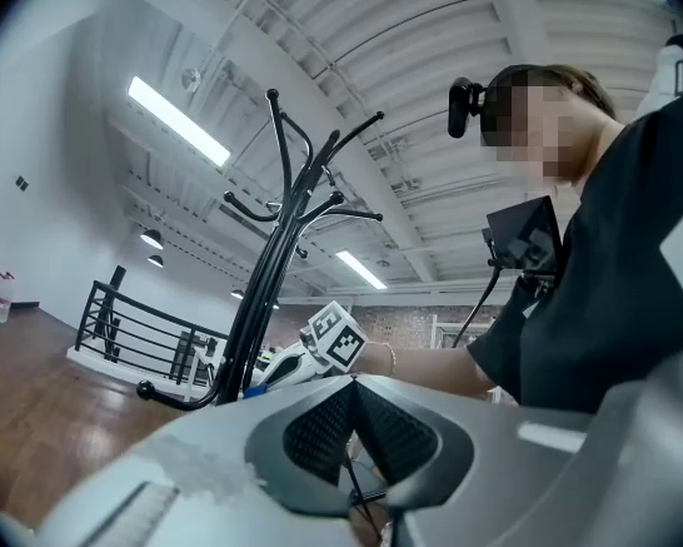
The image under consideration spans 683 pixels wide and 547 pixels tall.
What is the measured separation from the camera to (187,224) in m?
3.515

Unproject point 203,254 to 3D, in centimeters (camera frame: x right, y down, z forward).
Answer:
(-460.8, -65.1, 549.4)

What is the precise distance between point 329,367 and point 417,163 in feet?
6.636

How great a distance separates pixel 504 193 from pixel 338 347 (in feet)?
7.793

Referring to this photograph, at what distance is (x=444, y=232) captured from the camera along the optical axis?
237.2 cm

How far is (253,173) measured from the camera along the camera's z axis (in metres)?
2.273

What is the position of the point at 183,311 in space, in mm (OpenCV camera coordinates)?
(-5408, 1242, 5289)

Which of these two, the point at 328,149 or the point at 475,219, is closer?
the point at 328,149

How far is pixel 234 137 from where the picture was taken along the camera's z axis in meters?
1.779

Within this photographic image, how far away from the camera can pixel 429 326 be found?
3172 millimetres

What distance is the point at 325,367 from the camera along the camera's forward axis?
0.253 metres

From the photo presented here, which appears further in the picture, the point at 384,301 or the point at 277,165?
the point at 384,301

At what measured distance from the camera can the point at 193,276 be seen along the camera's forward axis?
5.662m

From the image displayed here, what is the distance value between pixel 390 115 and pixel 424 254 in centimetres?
198.9

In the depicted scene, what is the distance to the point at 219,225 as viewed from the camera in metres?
3.117

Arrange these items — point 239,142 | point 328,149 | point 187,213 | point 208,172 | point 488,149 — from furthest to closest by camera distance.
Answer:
point 187,213 > point 208,172 > point 239,142 > point 488,149 > point 328,149

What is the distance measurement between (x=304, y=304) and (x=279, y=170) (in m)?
4.106

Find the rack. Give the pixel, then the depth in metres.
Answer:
[270,268], 0.305 metres
